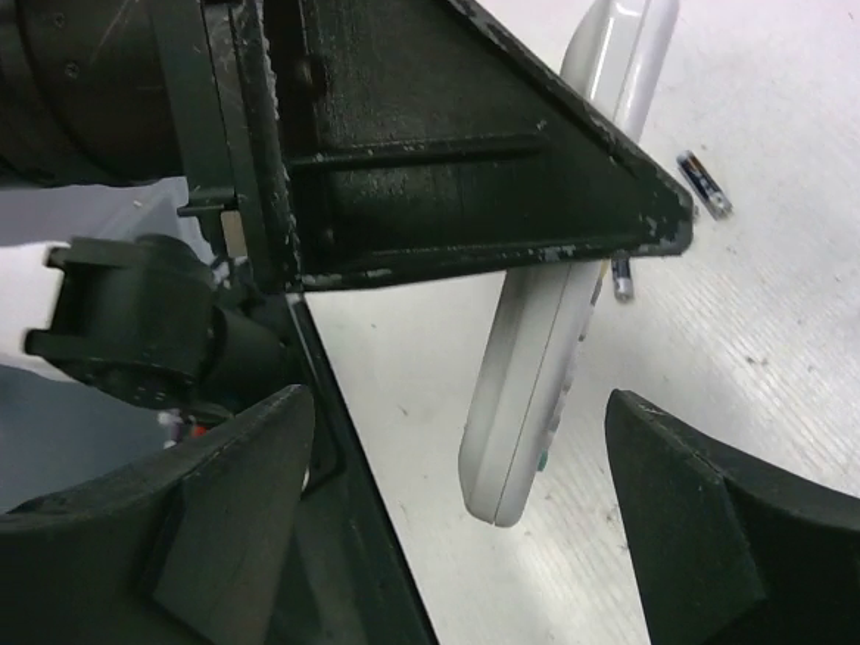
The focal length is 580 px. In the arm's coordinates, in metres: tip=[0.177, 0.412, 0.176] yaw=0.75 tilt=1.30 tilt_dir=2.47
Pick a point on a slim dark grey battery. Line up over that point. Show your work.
Slim dark grey battery: pixel (701, 181)
Going straight down, the gripper lands at: (457, 404)
Gap right in the image: about 0.062 m
Gap up in the image: about 0.154 m
Image right, in the arm's axes = (cos(yaw), sin(yaw)) = (cos(0.75), sin(0.75)) = (0.732, 0.682)
Image up, in the arm's axes = (-sin(yaw), cos(yaw)) = (-0.682, 0.732)
Move = gap right * image right + gap up * image up = 0.062 * (0.732, 0.682) + 0.154 * (-0.682, 0.732) = (-0.060, 0.155) m
New position = tip + move = (0.177, 0.412) + (-0.060, 0.155) = (0.117, 0.567) m
Length of the move = sqrt((-0.060)^2 + 0.155^2) = 0.166 m
Lined up before moving (within 0.02 m)? 0.166 >= 0.02, so no
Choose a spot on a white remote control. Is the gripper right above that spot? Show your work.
White remote control: pixel (616, 49)
Going straight down, the gripper lands at: (457, 404)
Gap right in the image: about 0.056 m
Gap up in the image: about 0.057 m
Image right, in the arm's axes = (cos(yaw), sin(yaw)) = (cos(0.75), sin(0.75)) = (0.732, 0.682)
Image up, in the arm's axes = (-sin(yaw), cos(yaw)) = (-0.682, 0.732)
Move = gap right * image right + gap up * image up = 0.056 * (0.732, 0.682) + 0.057 * (-0.682, 0.732) = (0.002, 0.080) m
New position = tip + move = (0.177, 0.412) + (0.002, 0.080) = (0.179, 0.492) m
Length of the move = sqrt(0.002^2 + 0.080^2) = 0.080 m
Lined up (within 0.02 m)? 0.080 >= 0.02, so no
